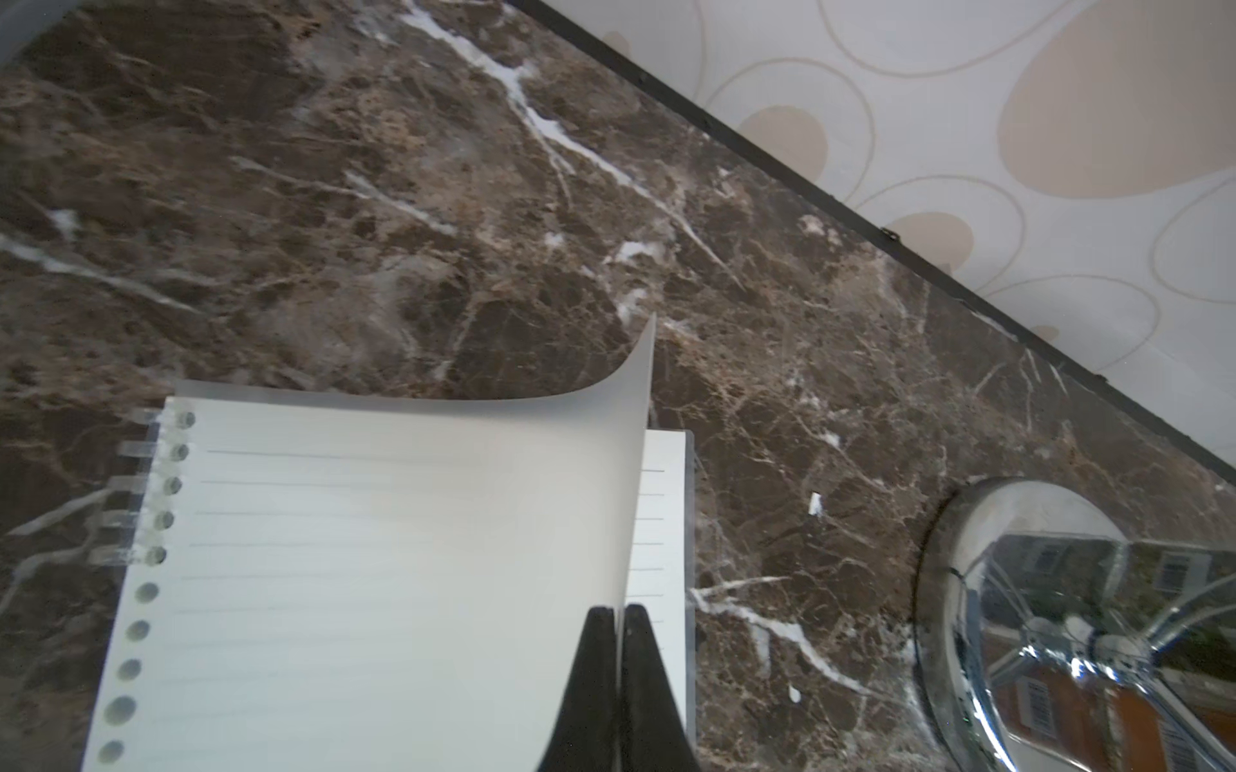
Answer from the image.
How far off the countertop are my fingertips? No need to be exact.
7 cm.
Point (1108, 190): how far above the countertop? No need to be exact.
6 cm.
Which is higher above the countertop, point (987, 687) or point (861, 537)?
Point (987, 687).
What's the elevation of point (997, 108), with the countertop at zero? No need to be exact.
6 cm.
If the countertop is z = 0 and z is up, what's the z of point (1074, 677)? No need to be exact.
2 cm.
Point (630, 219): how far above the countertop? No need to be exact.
0 cm.
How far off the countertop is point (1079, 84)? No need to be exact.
8 cm.
